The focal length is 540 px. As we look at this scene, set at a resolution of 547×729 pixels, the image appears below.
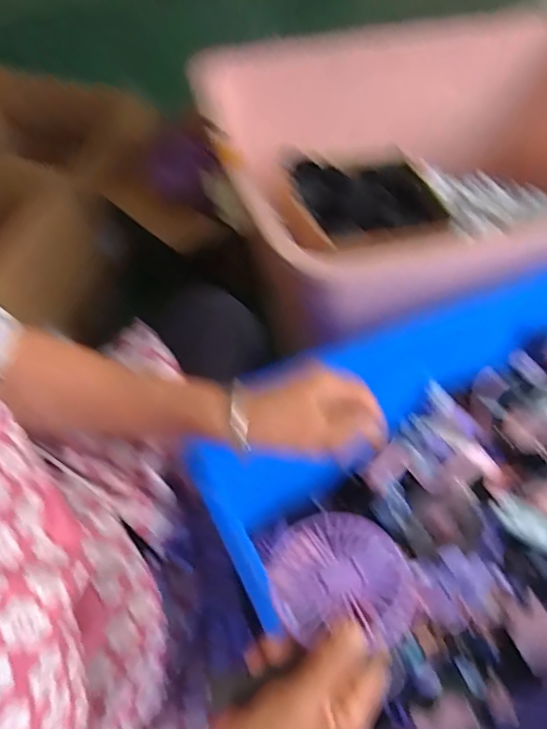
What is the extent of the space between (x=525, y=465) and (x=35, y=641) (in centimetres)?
57.7

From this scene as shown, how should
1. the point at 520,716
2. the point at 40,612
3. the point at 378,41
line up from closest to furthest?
1. the point at 40,612
2. the point at 520,716
3. the point at 378,41

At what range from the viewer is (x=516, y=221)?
0.900 m

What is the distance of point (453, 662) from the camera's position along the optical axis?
54.9 centimetres

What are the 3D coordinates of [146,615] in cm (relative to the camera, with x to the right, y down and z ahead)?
(-9.9, 19.6, 41.0)

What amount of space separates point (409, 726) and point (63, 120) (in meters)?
1.228

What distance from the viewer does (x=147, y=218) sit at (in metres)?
1.146

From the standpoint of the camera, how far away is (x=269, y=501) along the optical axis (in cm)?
72.6

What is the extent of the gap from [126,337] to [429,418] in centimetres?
38.8

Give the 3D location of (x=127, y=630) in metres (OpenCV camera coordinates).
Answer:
(-0.109, 0.199, 0.392)

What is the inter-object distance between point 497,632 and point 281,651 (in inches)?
14.89

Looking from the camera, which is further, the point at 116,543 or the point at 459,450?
the point at 459,450

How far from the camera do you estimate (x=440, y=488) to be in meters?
0.644

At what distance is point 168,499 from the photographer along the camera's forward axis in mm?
500

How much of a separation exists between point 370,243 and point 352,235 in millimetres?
29

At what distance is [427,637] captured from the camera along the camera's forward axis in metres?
0.567

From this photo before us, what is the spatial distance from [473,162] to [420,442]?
0.562 meters

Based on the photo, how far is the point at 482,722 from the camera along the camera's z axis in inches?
20.41

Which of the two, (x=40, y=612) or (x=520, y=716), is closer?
(x=40, y=612)

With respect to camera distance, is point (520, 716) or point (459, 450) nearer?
point (520, 716)

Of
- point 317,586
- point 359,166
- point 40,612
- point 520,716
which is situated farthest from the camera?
point 359,166

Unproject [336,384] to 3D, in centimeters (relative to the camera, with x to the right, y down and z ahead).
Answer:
(4.7, 1.6, 39.7)

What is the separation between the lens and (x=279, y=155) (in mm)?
851
